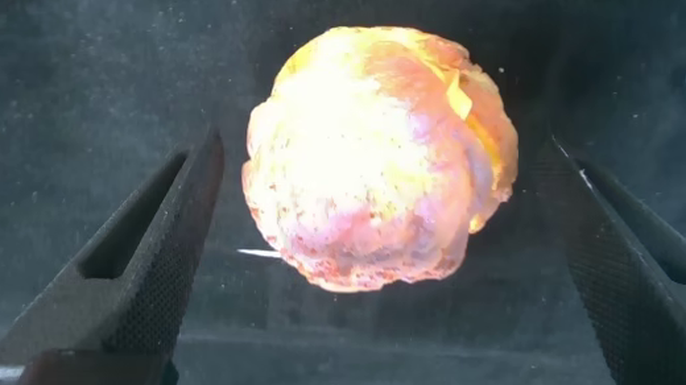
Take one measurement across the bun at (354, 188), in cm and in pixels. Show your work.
Real size ≈ 7.1 cm
Edge pixels: (297, 268), (459, 45)
Size in the image = √((459 − 297)² + (268 − 45)²) = 276 px
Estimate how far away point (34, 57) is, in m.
0.129
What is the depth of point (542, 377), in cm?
23.2
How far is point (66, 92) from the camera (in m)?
0.136
